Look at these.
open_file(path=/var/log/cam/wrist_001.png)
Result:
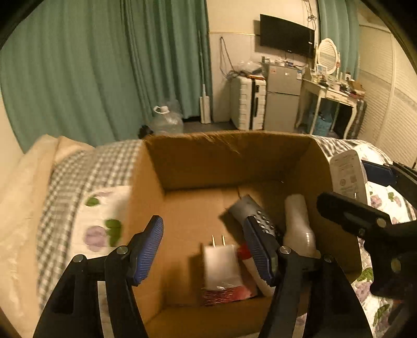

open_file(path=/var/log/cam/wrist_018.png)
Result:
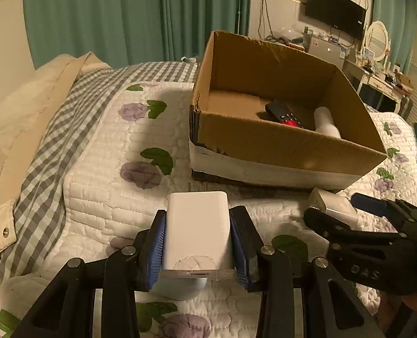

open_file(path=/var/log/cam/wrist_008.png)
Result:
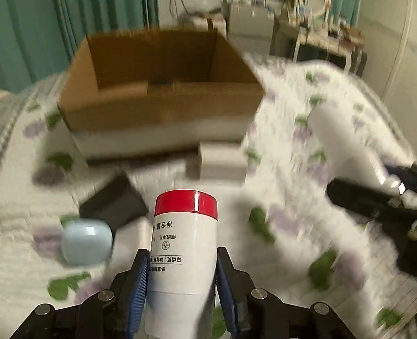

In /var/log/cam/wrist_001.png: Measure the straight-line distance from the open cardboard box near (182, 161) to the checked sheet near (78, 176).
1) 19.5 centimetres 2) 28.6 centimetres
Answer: 2
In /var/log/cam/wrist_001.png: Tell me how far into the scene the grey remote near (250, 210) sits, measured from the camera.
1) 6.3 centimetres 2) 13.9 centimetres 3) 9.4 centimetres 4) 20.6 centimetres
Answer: 4
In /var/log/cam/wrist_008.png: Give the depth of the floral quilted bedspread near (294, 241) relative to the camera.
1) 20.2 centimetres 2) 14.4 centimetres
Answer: 1
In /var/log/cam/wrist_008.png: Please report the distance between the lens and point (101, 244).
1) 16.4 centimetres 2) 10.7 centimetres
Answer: 1
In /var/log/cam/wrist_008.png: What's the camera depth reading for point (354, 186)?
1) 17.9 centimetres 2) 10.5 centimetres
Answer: 2
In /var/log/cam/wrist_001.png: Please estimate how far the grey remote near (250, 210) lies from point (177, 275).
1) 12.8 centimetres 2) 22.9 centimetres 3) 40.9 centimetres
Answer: 1
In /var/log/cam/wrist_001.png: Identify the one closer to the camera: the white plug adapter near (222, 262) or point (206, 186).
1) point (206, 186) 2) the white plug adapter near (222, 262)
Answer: 2
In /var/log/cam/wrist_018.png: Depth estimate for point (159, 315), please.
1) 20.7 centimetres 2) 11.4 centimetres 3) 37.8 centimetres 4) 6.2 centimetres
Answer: 2
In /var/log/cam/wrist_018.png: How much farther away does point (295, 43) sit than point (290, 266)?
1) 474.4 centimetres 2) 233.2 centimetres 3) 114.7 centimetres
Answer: 3
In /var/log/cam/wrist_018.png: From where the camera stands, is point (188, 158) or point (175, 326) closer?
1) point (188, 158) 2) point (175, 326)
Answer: 2
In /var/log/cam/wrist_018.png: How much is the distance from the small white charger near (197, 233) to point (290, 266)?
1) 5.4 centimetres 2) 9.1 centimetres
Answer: 1
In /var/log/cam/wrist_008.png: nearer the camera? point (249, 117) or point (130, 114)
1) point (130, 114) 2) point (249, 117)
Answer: 1
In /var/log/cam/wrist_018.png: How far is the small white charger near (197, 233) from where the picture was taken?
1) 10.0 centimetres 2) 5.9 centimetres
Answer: 1
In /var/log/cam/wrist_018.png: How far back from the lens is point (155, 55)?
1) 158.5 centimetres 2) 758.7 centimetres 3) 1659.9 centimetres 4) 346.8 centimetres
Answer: 1
